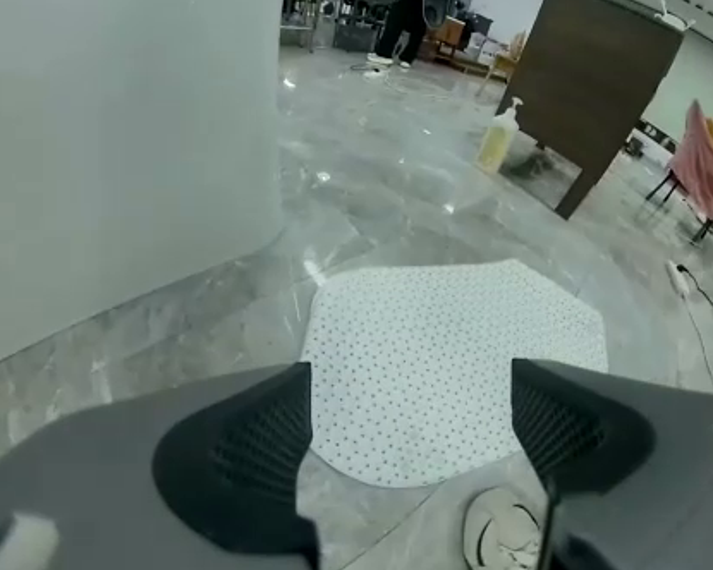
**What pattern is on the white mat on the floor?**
Small dark dots

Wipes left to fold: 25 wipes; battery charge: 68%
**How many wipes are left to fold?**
25 wipes

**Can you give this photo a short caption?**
Gripper above a mat indoors

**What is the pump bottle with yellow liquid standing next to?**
A dark brown piece of furniture

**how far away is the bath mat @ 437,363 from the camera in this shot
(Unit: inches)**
16.5 inches.

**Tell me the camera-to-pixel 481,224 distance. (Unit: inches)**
26.0 inches.

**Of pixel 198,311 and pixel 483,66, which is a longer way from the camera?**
Pixel 483,66.

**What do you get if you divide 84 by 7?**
Dividing 84 by 7 gives 12.

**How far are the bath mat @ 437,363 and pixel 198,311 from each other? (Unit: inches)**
16.3 inches.

